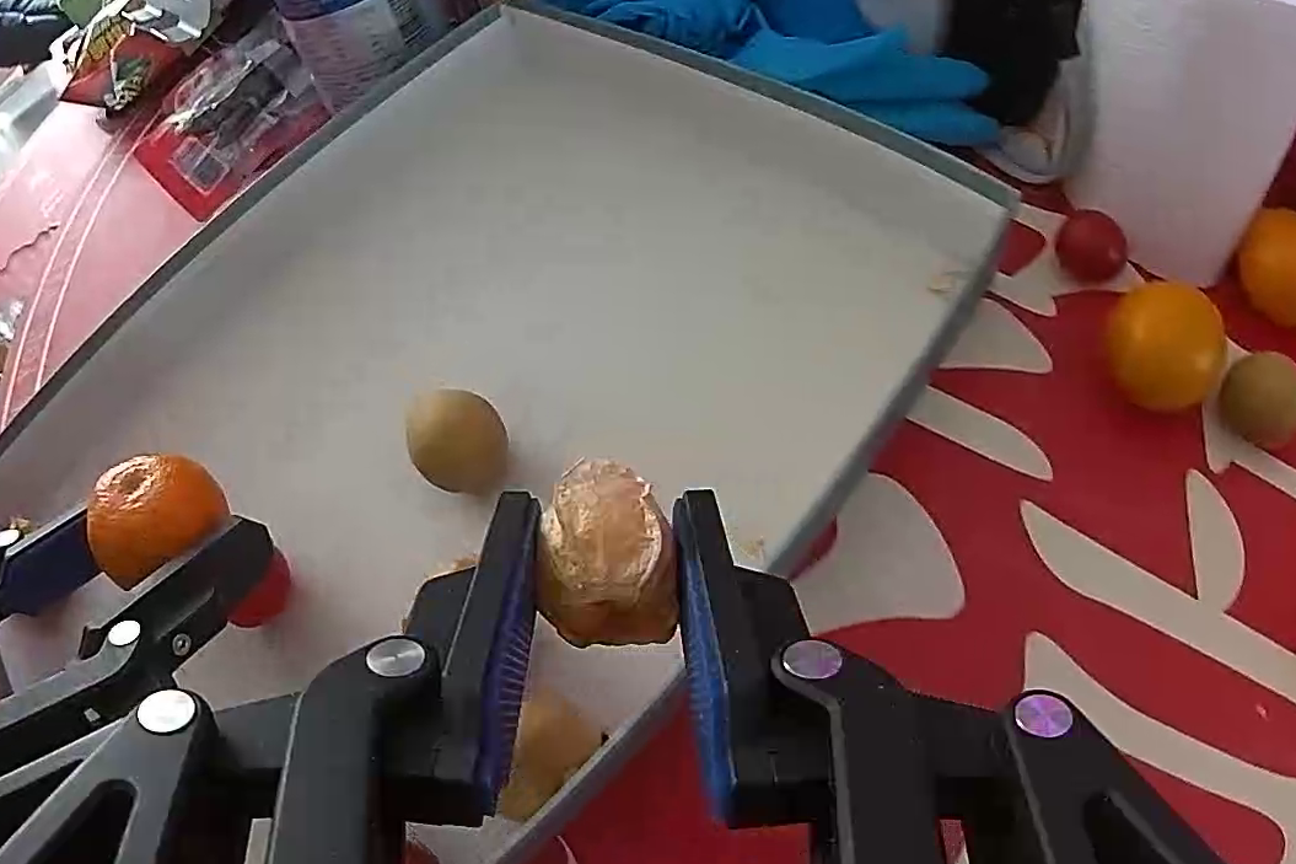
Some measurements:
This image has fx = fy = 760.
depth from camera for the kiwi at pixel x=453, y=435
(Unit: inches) 7.0 in
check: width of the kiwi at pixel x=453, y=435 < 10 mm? no
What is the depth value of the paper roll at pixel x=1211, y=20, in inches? 5.2 in
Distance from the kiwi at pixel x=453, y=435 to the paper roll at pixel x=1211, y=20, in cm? 21.7 cm
